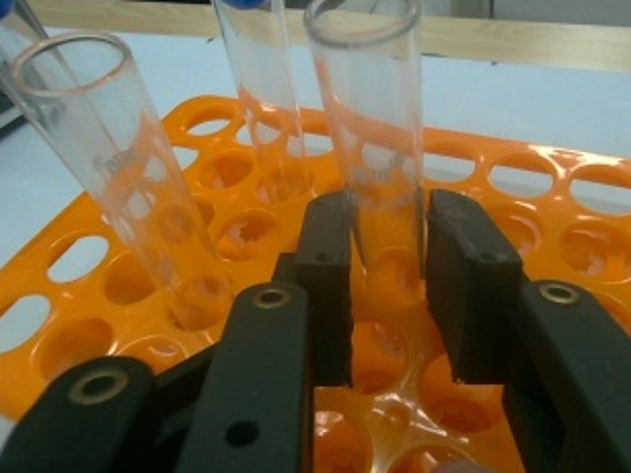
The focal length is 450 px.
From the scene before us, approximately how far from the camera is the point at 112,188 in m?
0.074

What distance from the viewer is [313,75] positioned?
27.9cm

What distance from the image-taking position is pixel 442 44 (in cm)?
32.0

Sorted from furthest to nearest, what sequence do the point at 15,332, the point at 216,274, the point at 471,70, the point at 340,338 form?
the point at 471,70
the point at 15,332
the point at 216,274
the point at 340,338

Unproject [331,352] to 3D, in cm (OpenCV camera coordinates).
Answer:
(0.3, 2.1, 8.0)

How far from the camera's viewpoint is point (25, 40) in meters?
0.097

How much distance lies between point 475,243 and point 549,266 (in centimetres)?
3.5

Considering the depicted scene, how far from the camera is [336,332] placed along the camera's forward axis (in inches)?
3.10

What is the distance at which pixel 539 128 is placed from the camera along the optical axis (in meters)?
0.210

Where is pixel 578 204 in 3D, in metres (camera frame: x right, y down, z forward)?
(0.073, -0.009, 0.116)

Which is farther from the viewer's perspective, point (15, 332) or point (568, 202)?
point (15, 332)

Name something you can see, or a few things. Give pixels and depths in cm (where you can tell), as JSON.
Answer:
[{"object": "orange rack", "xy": [601, 256], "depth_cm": 11.1}, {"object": "clear open tube", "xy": [375, 120]}]

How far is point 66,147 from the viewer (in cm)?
6.7

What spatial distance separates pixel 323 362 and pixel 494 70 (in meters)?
0.231

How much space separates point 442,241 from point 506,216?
45 mm

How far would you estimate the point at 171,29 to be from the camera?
0.408m

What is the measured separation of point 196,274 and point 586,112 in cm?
21.0

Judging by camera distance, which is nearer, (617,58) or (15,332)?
(15,332)
